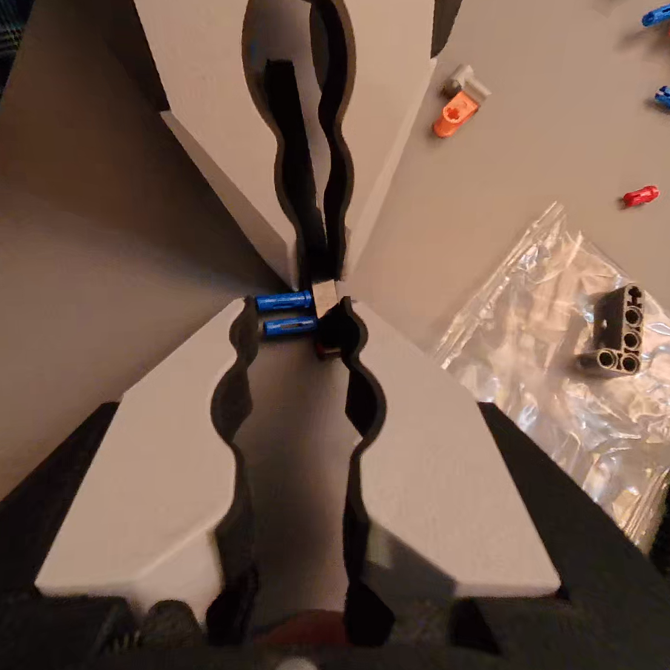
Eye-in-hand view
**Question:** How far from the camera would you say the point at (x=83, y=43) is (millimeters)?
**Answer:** ~161 millimeters.

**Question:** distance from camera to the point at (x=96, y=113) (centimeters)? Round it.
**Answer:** ~16 centimeters.

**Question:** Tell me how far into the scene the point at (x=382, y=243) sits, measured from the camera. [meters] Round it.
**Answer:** ~0.17 meters.

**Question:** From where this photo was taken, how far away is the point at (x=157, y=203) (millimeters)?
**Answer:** ~155 millimeters.

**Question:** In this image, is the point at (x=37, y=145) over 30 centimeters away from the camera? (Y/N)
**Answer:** N.

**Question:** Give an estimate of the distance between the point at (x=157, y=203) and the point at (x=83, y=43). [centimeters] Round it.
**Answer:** ~6 centimeters.

